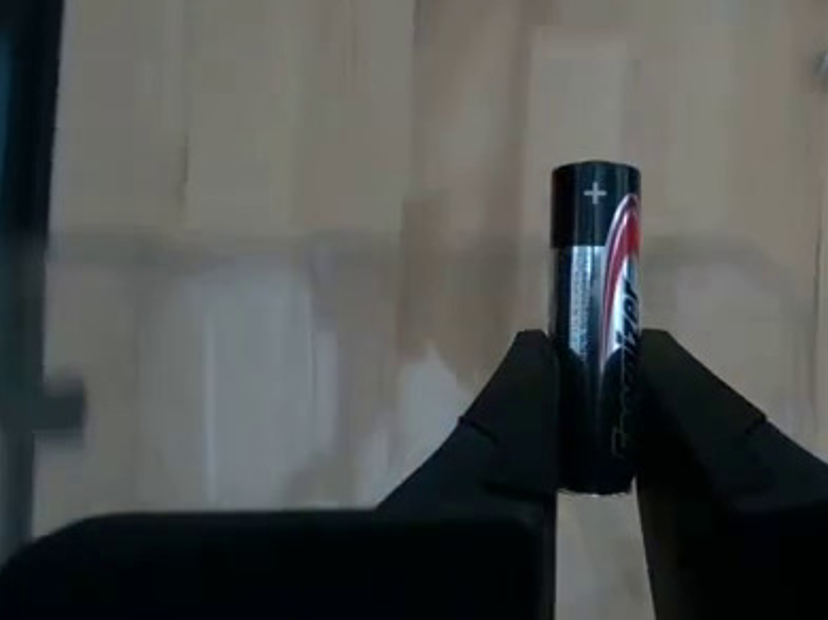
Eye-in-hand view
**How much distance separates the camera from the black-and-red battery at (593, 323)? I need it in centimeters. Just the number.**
9.4

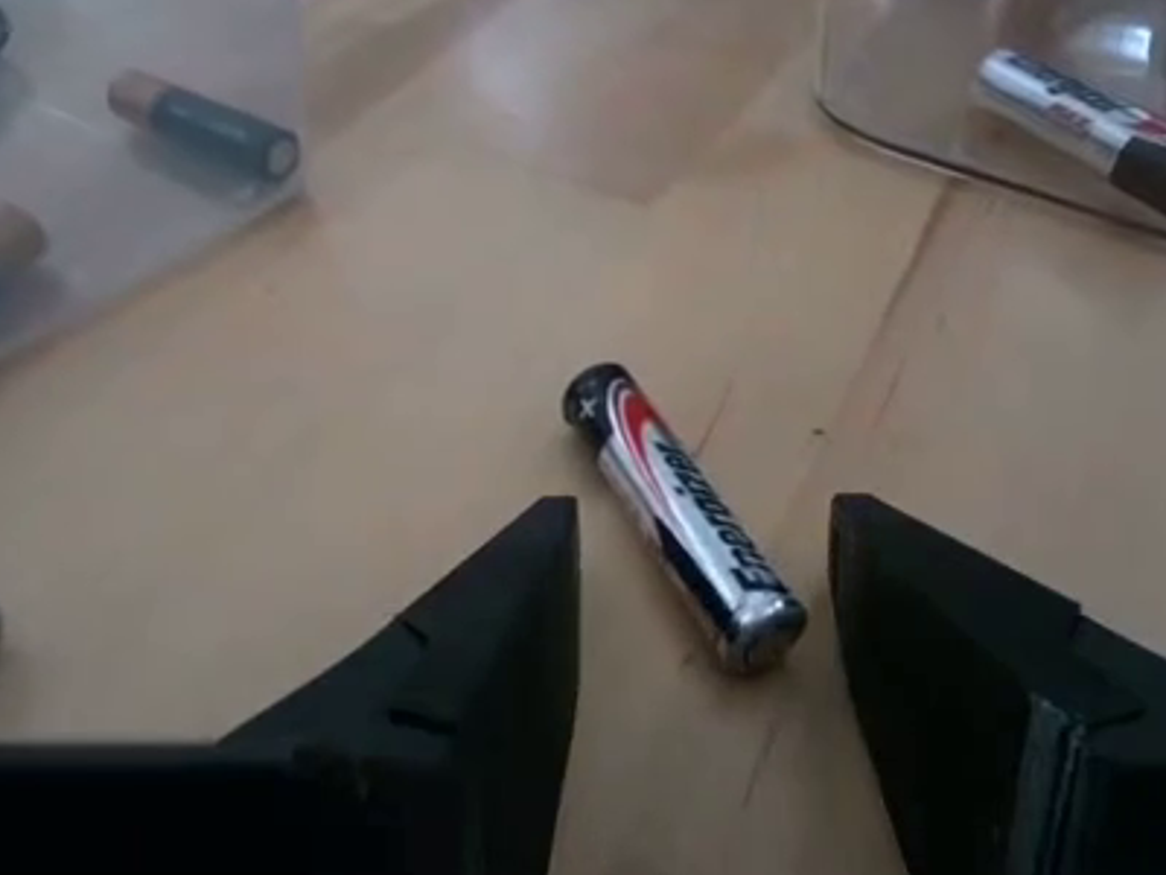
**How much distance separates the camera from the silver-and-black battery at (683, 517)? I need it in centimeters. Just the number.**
11.1

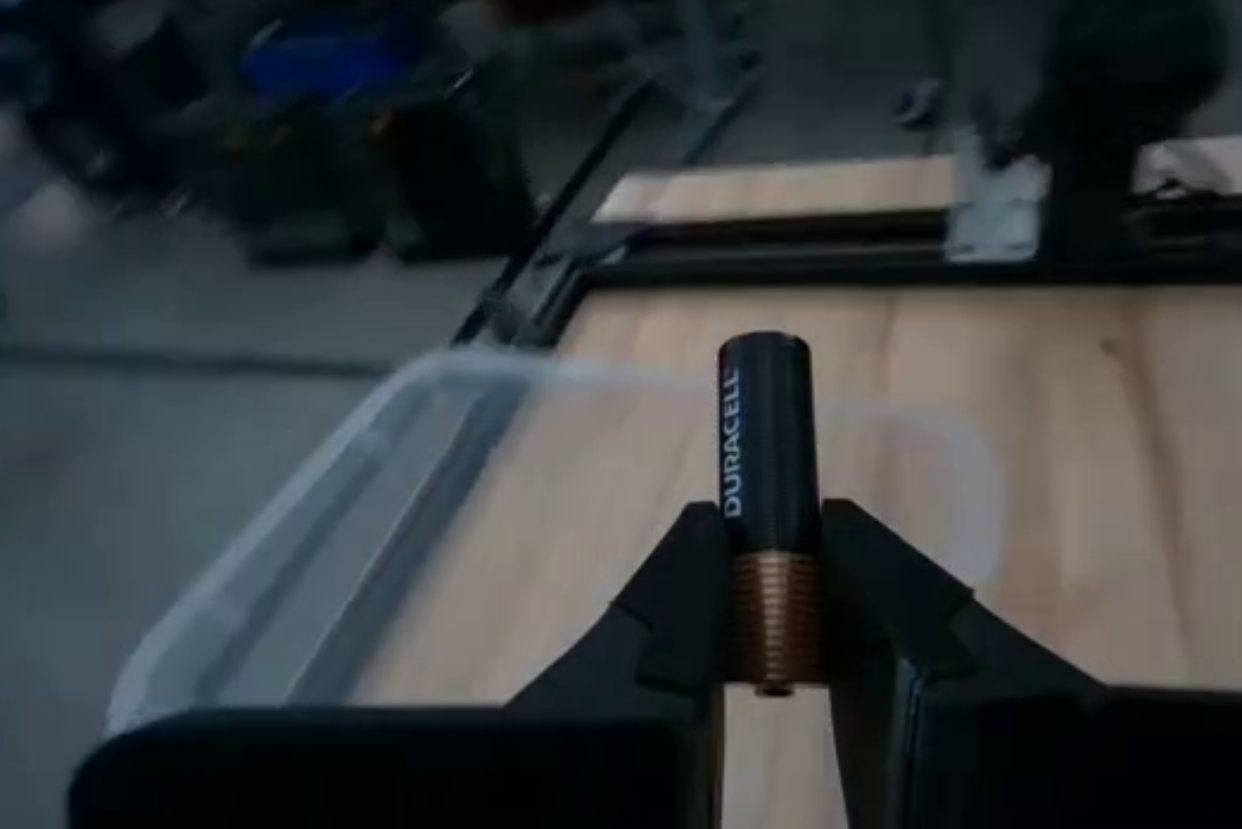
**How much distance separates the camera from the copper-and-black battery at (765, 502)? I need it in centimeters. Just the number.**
9.9

